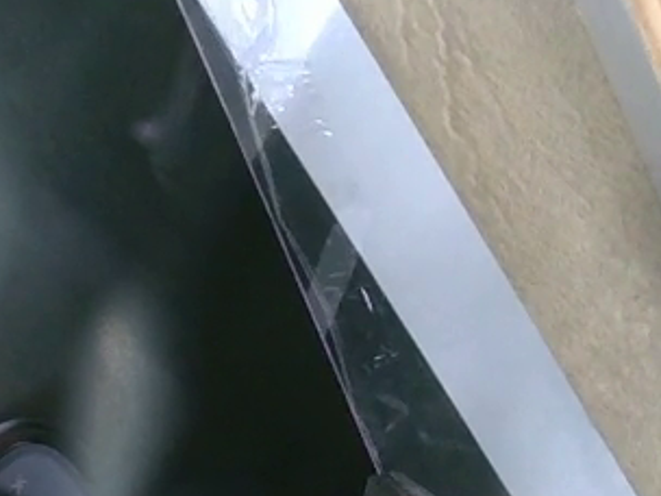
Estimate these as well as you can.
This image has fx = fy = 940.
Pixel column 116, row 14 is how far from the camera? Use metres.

Approx. 0.136 metres.

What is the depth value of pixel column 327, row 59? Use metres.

Approx. 0.140 metres.

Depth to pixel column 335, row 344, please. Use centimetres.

Approx. 14.6 centimetres.

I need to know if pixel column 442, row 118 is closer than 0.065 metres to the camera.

No.

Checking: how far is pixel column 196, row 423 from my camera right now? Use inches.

Approx. 5.8 inches.

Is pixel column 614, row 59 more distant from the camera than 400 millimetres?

No.

